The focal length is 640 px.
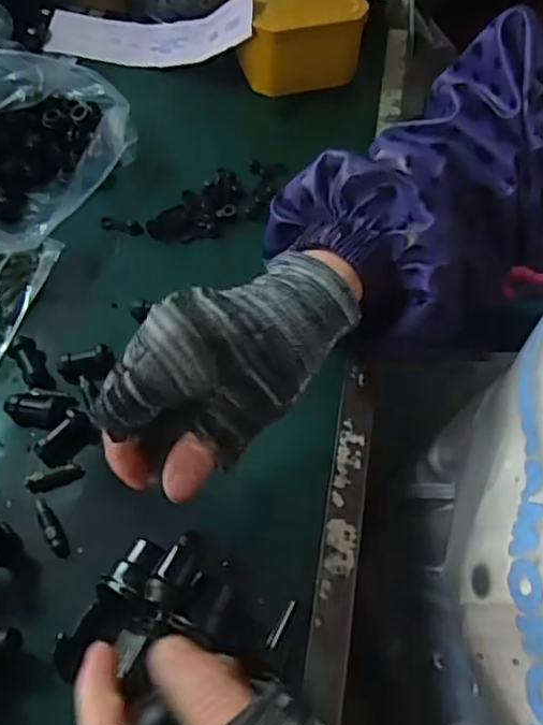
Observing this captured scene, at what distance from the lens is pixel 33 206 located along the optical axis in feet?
1.50

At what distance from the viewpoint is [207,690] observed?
217 millimetres

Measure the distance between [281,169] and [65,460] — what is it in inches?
10.46

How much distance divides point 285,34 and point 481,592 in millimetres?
413

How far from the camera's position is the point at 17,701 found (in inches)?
12.15

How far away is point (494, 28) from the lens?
1.039ft

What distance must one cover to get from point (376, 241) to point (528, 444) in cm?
10.7

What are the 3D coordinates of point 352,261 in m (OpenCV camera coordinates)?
(0.037, -0.046, 0.290)

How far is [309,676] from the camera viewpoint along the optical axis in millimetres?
321

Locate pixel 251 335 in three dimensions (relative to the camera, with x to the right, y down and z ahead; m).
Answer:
(-0.008, -0.011, 0.260)

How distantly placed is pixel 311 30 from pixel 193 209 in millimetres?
174

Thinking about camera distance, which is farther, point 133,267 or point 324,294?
point 133,267

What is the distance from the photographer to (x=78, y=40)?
56.0cm

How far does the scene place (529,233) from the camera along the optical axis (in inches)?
13.44

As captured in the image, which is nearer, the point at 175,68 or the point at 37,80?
the point at 37,80

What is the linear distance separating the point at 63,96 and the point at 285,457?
0.31m

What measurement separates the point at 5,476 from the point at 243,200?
247 millimetres

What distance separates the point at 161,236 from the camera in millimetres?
449

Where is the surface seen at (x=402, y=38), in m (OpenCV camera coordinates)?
(0.125, -0.307, 0.586)

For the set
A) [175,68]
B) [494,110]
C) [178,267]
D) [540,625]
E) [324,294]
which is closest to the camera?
[540,625]

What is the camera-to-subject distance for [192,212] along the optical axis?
1.507 feet

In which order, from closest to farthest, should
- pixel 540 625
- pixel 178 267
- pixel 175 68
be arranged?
pixel 540 625 < pixel 178 267 < pixel 175 68

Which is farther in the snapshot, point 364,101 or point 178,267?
point 364,101
